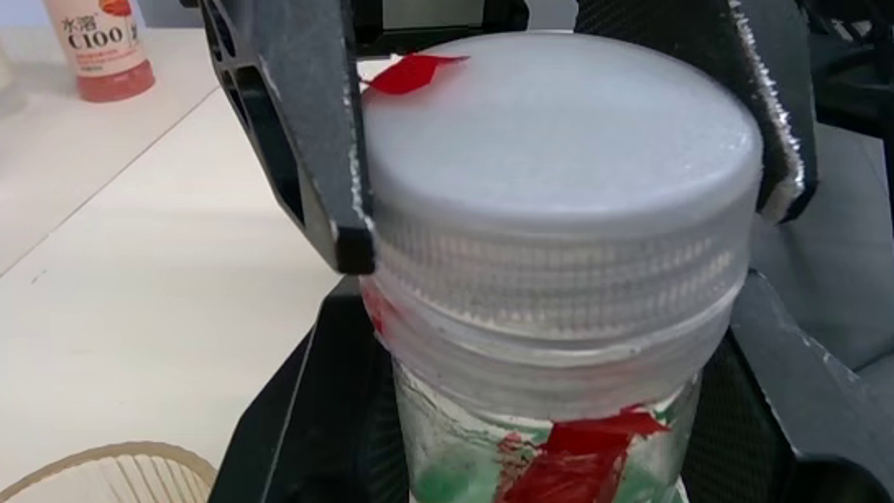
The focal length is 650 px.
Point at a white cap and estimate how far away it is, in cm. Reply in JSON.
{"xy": [564, 183], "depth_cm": 5.2}
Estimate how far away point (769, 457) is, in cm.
5.6
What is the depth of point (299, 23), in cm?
6.2
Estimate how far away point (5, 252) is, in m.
0.373
